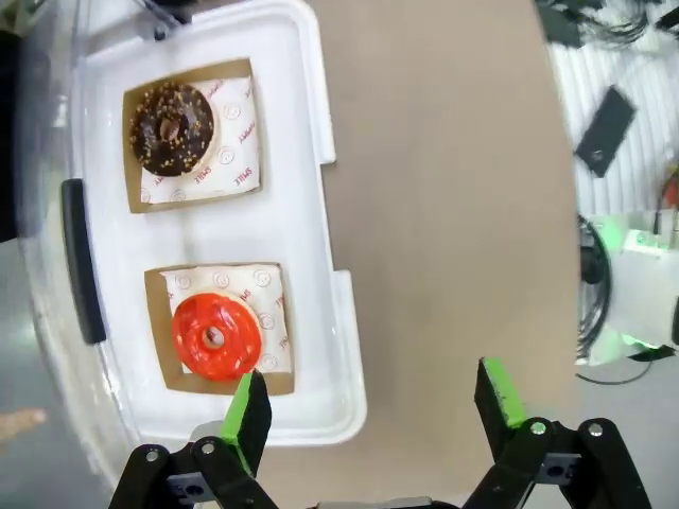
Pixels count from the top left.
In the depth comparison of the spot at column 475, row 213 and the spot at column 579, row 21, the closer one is the spot at column 475, row 213.
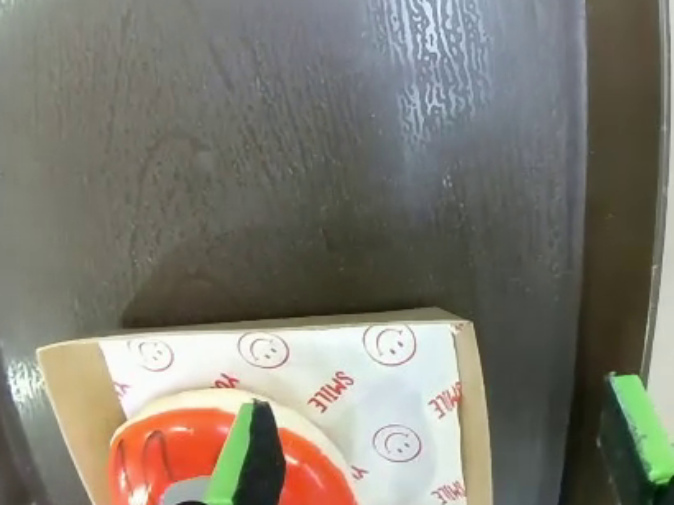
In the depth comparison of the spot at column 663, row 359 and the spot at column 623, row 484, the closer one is the spot at column 623, row 484.
